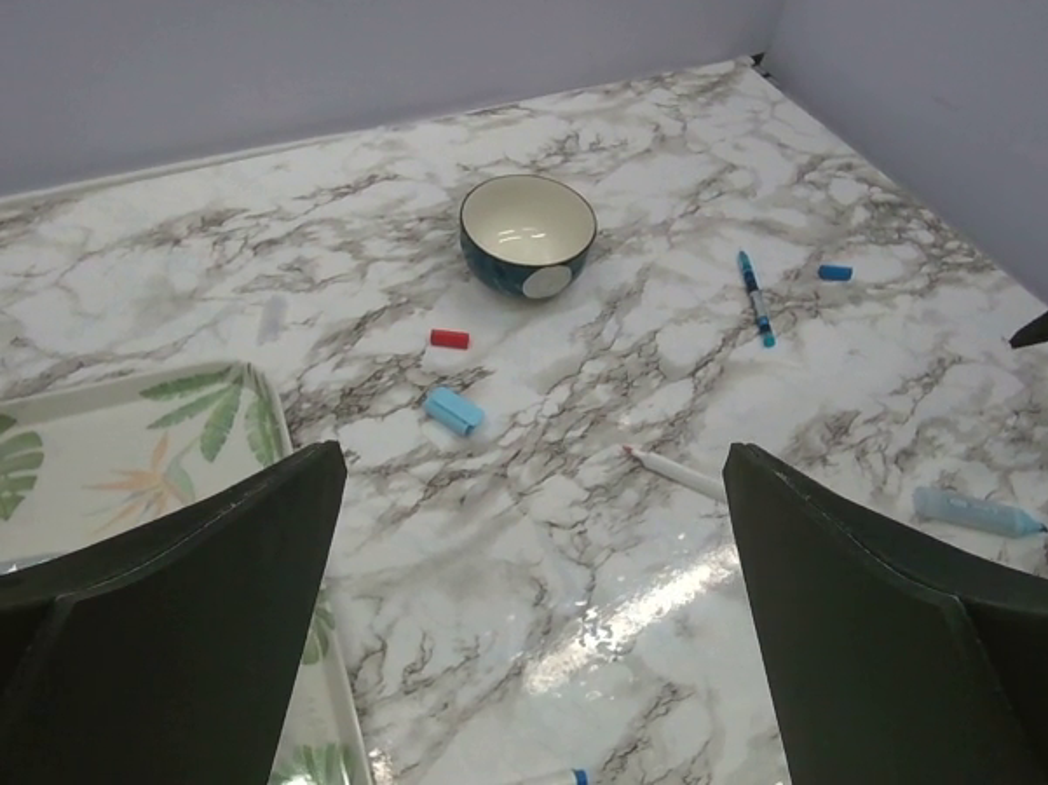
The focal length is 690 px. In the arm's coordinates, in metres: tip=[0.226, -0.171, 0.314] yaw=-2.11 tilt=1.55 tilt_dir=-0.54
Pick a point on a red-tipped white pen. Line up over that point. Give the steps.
Red-tipped white pen: at (710, 487)
Where the gripper would land: (473, 741)
Error right in the picture ≈ 0.158 m
Error up in the picture ≈ 0.170 m
Picture right, in the arm's axes = (cos(yaw), sin(yaw)) = (cos(-2.11), sin(-2.11)) = (-0.513, -0.858)
Picture up, in the arm's axes = (-sin(yaw), cos(yaw)) = (0.858, -0.513)
Move = error right × picture right + error up × picture up = 0.158 × (-0.513, -0.858) + 0.170 × (0.858, -0.513) = (0.065, -0.223) m
New position = tip + move = (0.226, -0.171) + (0.065, -0.223) = (0.291, -0.394) m
Length of the move = √(0.065² + (-0.223)²) = 0.232 m
Lined up already (within 0.02 m)? 0.232 ≥ 0.02, so no
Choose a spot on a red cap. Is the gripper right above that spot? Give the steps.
Red cap: at (447, 339)
Where the gripper would land: (473, 741)
Error right in the picture ≈ -0.046 m
Error up in the picture ≈ 0.285 m
Picture right, in the arm's axes = (cos(yaw), sin(yaw)) = (cos(-2.11), sin(-2.11)) = (-0.513, -0.858)
Picture up, in the arm's axes = (-sin(yaw), cos(yaw)) = (0.858, -0.513)
Move = error right × picture right + error up × picture up = -0.046 × (-0.513, -0.858) + 0.285 × (0.858, -0.513) = (0.268, -0.107) m
New position = tip + move = (0.226, -0.171) + (0.268, -0.107) = (0.494, -0.278) m
Length of the move = √(0.268² + (-0.107)²) = 0.289 m
Lined up (within 0.02 m)? 0.289 ≥ 0.02, so no
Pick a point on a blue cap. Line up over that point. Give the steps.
Blue cap: at (447, 409)
Where the gripper would land: (473, 741)
Error right in the picture ≈ -0.038 m
Error up in the picture ≈ 0.213 m
Picture right, in the arm's axes = (cos(yaw), sin(yaw)) = (cos(-2.11), sin(-2.11)) = (-0.513, -0.858)
Picture up, in the arm's axes = (-sin(yaw), cos(yaw)) = (0.858, -0.513)
Move = error right × picture right + error up × picture up = -0.038 × (-0.513, -0.858) + 0.213 × (0.858, -0.513) = (0.202, -0.077) m
New position = tip + move = (0.226, -0.171) + (0.202, -0.077) = (0.428, -0.248) m
Length of the move = √(0.202² + (-0.077)²) = 0.216 m
Lined up already (within 0.02 m)? 0.216 ≥ 0.02, so no
